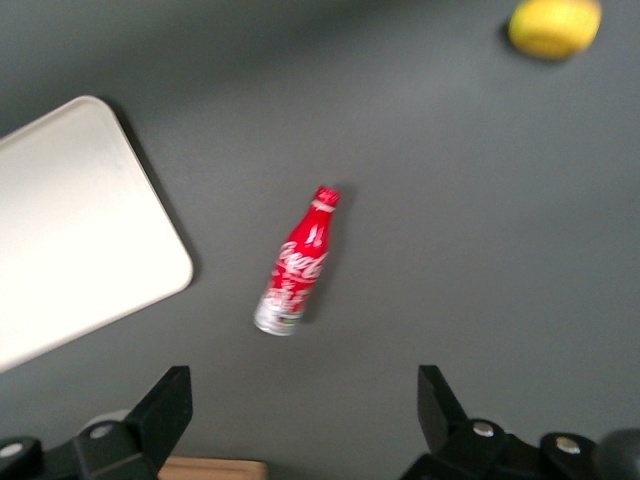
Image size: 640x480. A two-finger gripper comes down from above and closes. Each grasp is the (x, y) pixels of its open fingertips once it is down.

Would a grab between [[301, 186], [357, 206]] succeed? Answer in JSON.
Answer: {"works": false, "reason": "off_balance"}

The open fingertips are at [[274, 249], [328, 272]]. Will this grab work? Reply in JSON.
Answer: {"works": true}

